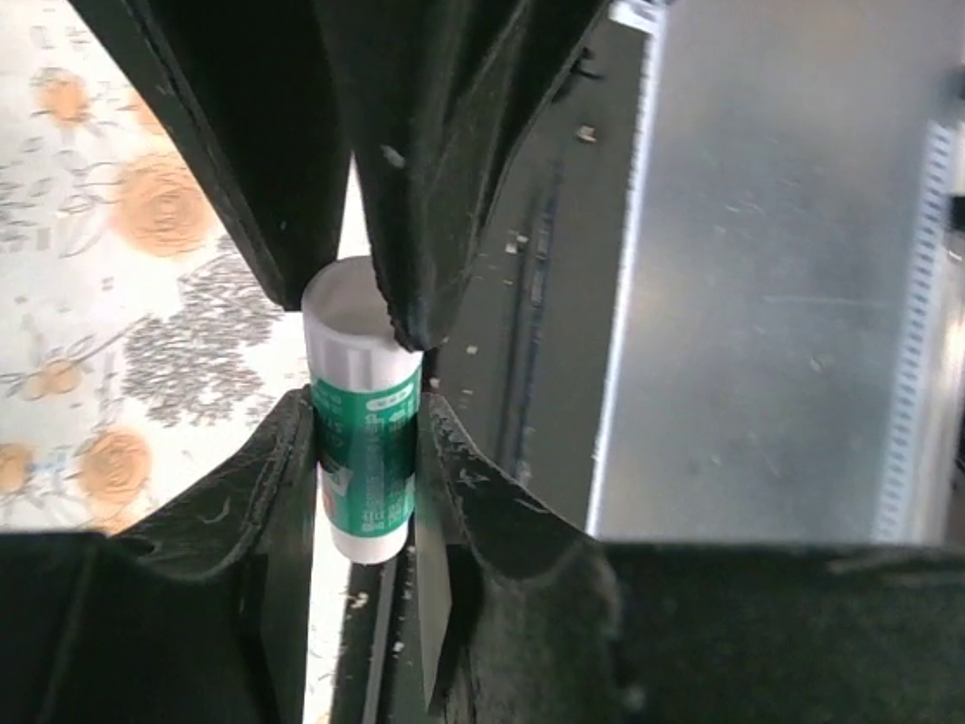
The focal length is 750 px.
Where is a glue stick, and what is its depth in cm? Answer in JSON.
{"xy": [360, 365], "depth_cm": 11.7}
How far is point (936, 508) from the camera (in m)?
0.661
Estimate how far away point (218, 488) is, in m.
0.094
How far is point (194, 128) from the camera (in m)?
0.088
